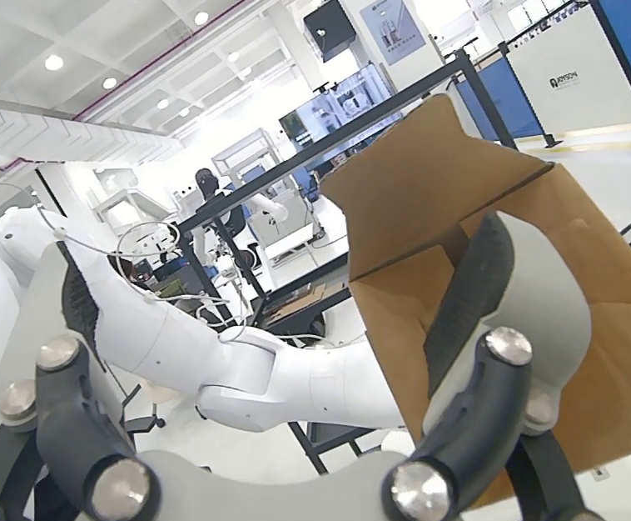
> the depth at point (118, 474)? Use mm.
58mm
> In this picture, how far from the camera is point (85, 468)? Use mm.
65mm
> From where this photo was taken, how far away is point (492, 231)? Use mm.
99mm
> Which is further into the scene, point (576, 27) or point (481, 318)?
point (576, 27)
